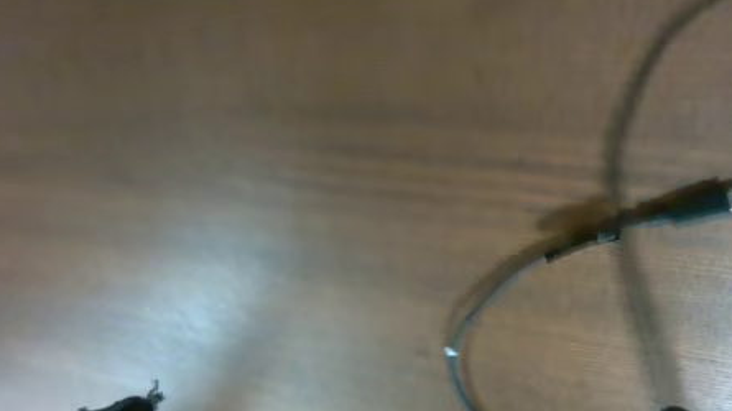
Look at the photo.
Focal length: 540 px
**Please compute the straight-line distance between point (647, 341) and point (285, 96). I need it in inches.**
Approximately 8.9 inches

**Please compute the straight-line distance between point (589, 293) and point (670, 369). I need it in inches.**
Approximately 2.1 inches

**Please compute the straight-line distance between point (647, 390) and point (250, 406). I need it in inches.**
Approximately 10.4 inches

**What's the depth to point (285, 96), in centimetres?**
Approximately 30.1 centimetres

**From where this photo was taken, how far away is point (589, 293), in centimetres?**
Approximately 25.3 centimetres

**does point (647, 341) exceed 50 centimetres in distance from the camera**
No

